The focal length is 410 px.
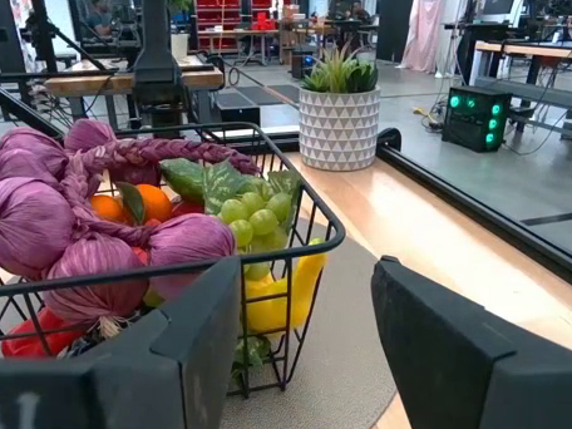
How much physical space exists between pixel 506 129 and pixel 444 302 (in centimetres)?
516.5

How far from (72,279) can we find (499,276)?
39.1 centimetres

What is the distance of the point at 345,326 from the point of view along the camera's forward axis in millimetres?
341

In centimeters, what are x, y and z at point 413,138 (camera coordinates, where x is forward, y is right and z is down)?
(435.0, 134.8, -80.9)

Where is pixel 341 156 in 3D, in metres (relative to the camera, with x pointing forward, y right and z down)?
(0.676, 0.092, -0.097)

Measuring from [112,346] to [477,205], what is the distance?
21.27 inches

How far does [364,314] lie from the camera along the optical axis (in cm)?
35.3

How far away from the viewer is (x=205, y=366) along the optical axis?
6.9 cm

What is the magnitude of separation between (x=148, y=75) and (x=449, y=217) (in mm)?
520

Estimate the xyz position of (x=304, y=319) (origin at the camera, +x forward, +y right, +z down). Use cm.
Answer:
(25.7, 1.1, 6.6)

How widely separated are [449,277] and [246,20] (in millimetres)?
5274

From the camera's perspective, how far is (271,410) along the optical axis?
0.865 feet

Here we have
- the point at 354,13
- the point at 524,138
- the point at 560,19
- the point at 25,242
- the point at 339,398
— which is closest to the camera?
the point at 25,242

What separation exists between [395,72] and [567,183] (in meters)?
3.157

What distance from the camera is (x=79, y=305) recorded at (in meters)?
0.221

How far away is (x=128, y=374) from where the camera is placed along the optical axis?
0.041m

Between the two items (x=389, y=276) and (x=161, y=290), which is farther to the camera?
(x=161, y=290)

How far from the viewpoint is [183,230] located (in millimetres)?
219

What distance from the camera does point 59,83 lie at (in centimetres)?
168.6

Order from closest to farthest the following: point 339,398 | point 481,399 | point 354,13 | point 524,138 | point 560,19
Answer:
point 481,399, point 339,398, point 560,19, point 524,138, point 354,13

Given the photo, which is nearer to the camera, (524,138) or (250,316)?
(250,316)

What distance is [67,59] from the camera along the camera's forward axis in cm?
215.8

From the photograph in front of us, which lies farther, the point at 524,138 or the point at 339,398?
the point at 524,138
